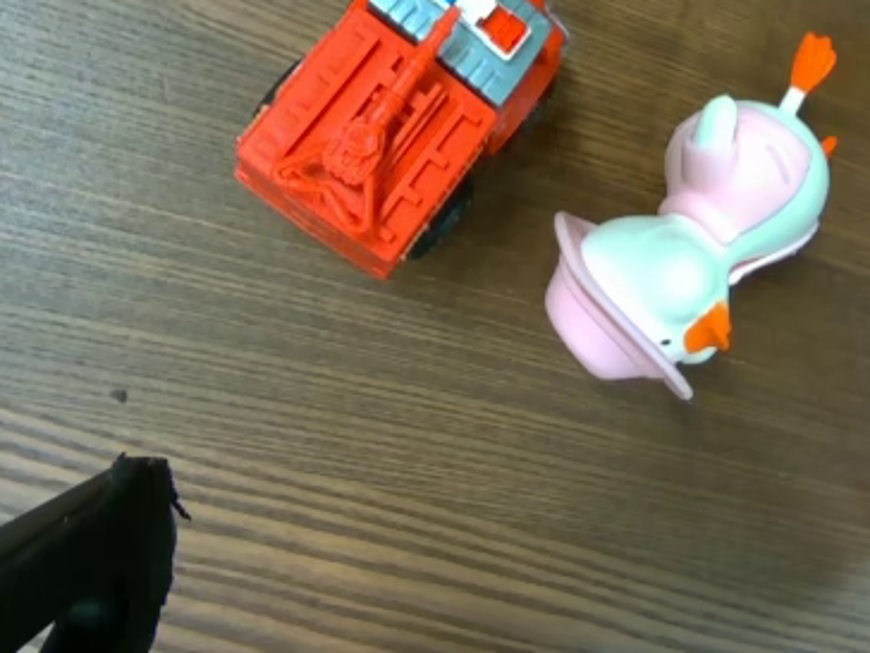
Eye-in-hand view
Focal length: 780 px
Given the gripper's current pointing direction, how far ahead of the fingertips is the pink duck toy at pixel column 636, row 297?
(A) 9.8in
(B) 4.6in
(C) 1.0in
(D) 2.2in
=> (B) 4.6in
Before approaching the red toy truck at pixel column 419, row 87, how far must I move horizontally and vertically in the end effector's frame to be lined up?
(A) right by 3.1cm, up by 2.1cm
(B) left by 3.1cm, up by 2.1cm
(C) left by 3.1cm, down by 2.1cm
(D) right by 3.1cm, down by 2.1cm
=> (B) left by 3.1cm, up by 2.1cm
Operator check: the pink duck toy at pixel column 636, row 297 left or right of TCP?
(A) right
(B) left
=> (A) right
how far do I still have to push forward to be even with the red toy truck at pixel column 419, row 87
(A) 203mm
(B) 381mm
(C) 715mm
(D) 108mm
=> (D) 108mm
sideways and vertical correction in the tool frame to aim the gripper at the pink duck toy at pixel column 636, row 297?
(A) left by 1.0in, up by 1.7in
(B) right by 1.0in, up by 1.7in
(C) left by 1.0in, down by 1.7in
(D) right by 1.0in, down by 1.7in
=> (D) right by 1.0in, down by 1.7in
